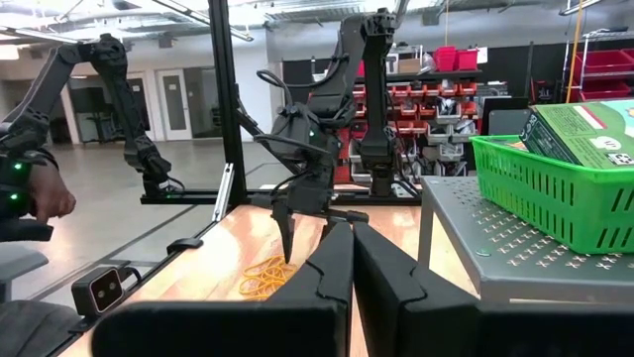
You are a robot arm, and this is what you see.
How far is the spot at (96, 196) from the spot at (169, 20)?
a: 915 cm
b: 259 cm
c: 1721 cm
d: 487 cm
Answer: b
closer one? the spot at (104, 54) / the spot at (169, 20)
a: the spot at (169, 20)
b: the spot at (104, 54)
Answer: b
Is it the spot at (96, 196) or the spot at (138, 23) that's farther from the camera?
a: the spot at (96, 196)
b: the spot at (138, 23)
Answer: b
How far away from the viewer does the spot at (473, 21) sit?
a: 412 cm
b: 2371 cm
c: 738 cm
d: 1323 cm
Answer: a
For this image, determine the depth of the spot at (280, 44).
a: 76 cm
b: 462 cm
c: 138 cm
d: 253 cm
Answer: b
